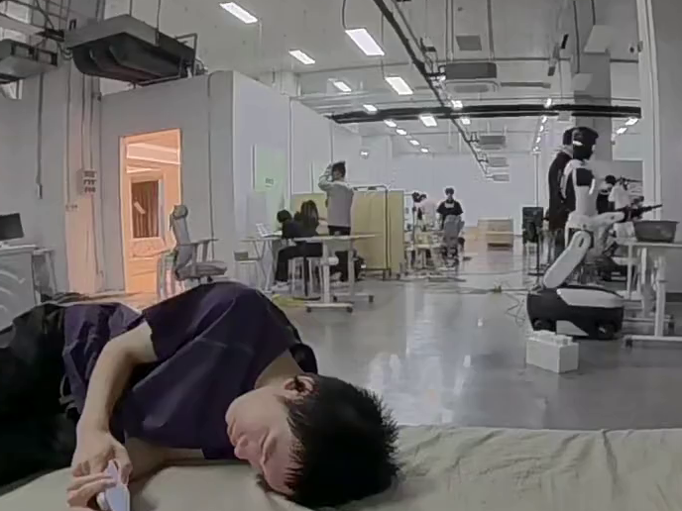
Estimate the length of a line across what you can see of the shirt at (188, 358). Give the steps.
Actual size ~ 27.5 cm
Endpoints: (178, 293), (205, 457)
Apparent size = sqrt((205 - 178)**2 + (457 - 293)**2) = 166 px
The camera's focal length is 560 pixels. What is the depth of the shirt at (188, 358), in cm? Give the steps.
Depth = focal length * actual size / apparent size = 560 * 27.5 / 166 = 92.8 cm
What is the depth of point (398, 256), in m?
6.91
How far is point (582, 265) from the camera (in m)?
4.17
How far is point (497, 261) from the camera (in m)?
6.71
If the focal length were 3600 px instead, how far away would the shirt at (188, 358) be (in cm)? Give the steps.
Depth = focal length * actual size / apparent size = 3600 * 27.5 / 166 = 596.4 cm
